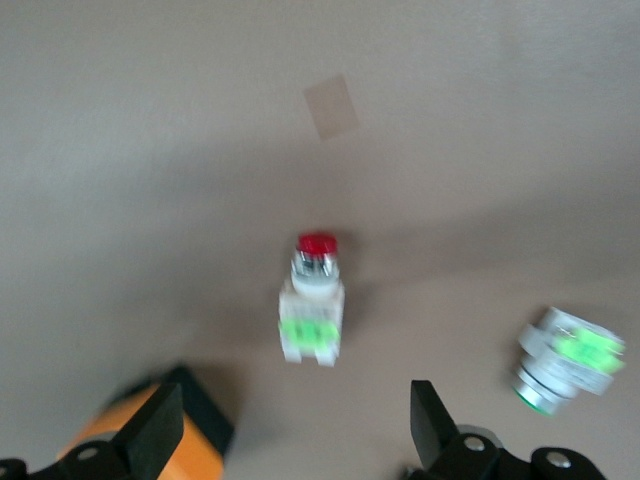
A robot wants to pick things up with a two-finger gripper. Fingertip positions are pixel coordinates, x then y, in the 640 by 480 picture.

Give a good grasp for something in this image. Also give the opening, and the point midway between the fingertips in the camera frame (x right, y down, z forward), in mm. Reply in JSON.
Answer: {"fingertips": [[495, 334], [607, 379]], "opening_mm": 81, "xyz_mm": [147, 73, 248]}

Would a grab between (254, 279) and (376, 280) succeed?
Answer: Yes

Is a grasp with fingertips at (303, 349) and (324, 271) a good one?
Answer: No

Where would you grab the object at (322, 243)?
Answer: [[269, 290], [360, 299]]

